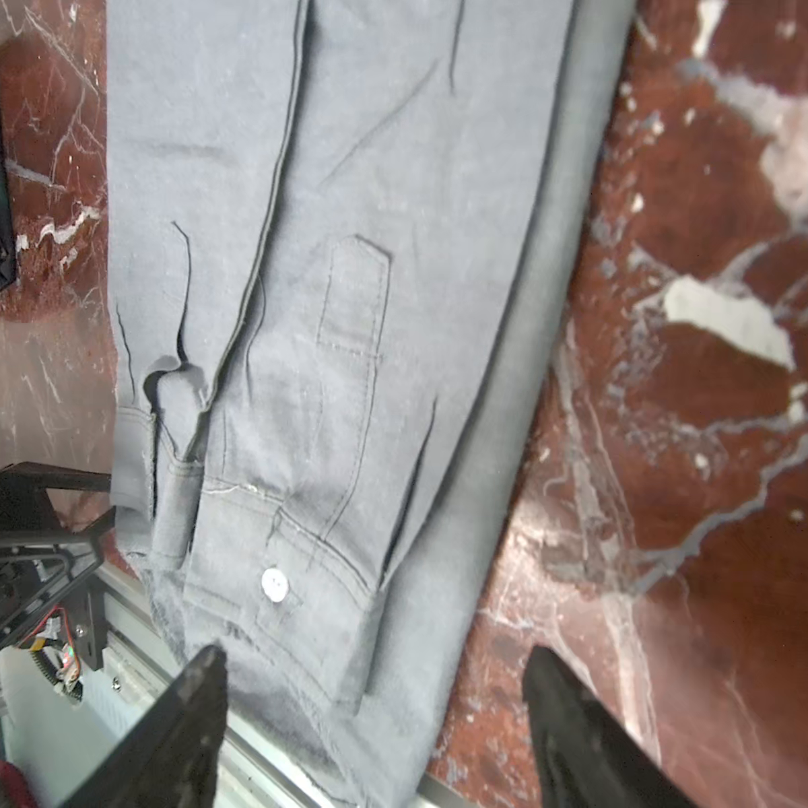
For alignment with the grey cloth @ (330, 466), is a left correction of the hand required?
Yep
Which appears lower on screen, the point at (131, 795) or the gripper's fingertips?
The point at (131, 795).
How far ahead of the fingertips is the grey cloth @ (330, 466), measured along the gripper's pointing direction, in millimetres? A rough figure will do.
76 millimetres.
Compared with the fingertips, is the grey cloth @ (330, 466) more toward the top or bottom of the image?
Top.
